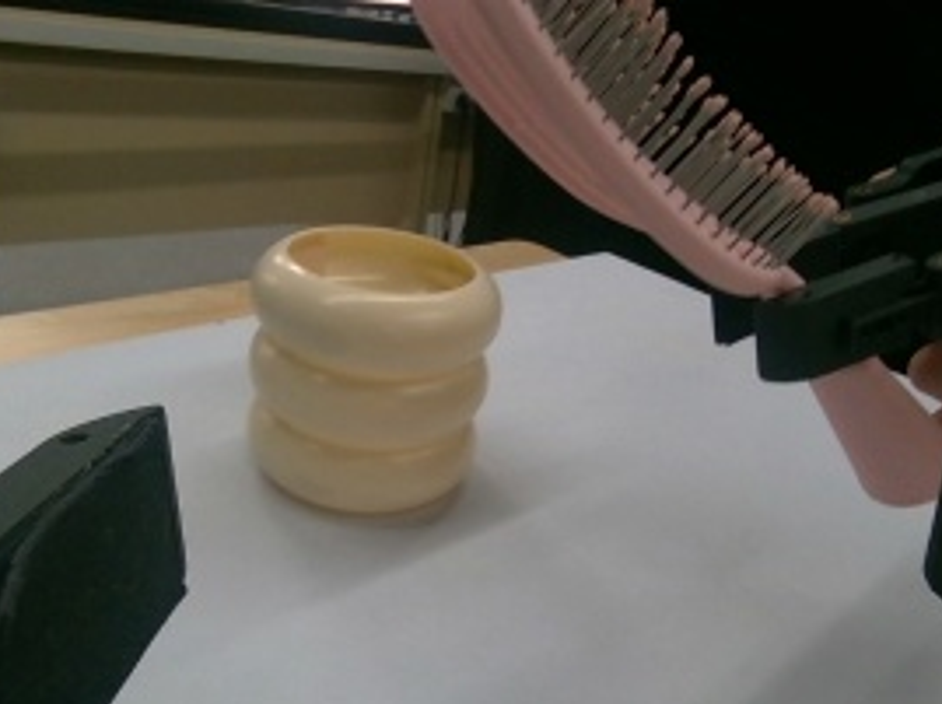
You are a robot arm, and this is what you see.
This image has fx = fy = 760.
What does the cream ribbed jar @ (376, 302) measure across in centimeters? Somewhere near 9.4 cm.
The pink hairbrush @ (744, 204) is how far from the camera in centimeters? It's roughly 18.0 cm from the lens.
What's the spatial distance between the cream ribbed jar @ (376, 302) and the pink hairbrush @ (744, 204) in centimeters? Just about 14.0 cm.
